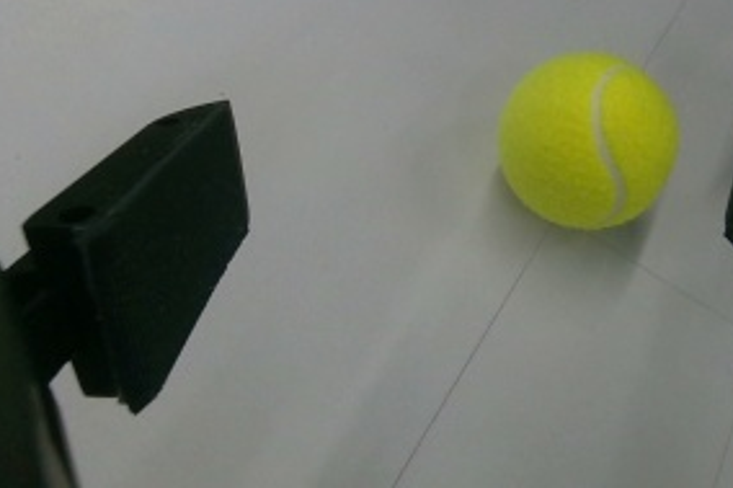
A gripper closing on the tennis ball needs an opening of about 6.1cm.
